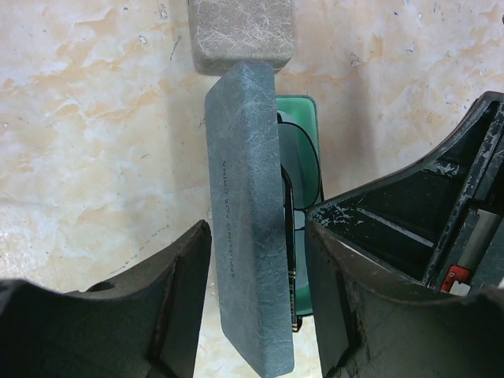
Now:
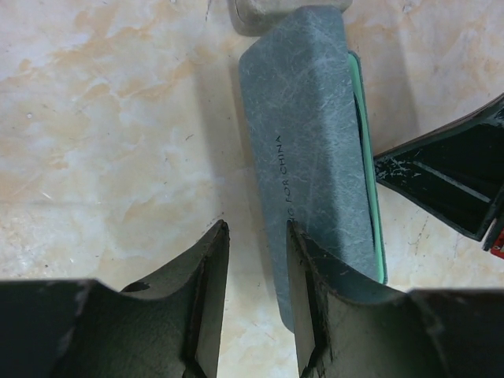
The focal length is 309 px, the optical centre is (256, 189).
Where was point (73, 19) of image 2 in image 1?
[56, 50]
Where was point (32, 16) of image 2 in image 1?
[21, 45]
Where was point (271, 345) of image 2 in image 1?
[202, 356]
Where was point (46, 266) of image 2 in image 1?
[0, 257]
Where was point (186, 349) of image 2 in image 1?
on the gripper
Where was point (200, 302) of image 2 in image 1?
on the gripper
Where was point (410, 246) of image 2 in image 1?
hidden
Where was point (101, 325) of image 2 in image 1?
on the gripper
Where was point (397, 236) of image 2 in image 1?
hidden
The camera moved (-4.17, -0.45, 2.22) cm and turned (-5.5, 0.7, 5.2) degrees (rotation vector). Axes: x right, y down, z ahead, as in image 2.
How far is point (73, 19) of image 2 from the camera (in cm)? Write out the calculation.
Match in image 1: (56, 50)
Lens distortion: small
Corrected for the turn = (56, 50) rotated by (5.5, -0.7, -5.2) degrees = (27, 32)
Disparity in x = 27 − 73 = -46 px
Pixels from centre = 27 − 256 = -229 px
Depth = (focal length × move right − pixels from centre × move ahead) ÷ disparity = (309 × (-4.17) − (-229) × 2.22) ÷ (-46) = (-1288.53 − (-508.38)) ÷ (-46) = -780.15 ÷ (-46) = 17.0 cm
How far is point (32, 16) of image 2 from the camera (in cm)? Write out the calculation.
Match in image 1: (21, 45)
Lens distortion: small
Corrected for the turn = (21, 45) rotated by (5.5, -0.7, -5.2) degrees = (-11, 29)
Disparity in x = -11 − 32 = -43 px
Pixels from centre = -11 − 256 = -267 px
Depth = (focal length × move right − pixels from centre × move ahead) ÷ disparity = (309 × (-4.17) − (-267) × 2.22) ÷ (-43) = (-1288.53 − (-592.74)) ÷ (-43) = -695.79 ÷ (-43) = 16.2 cm
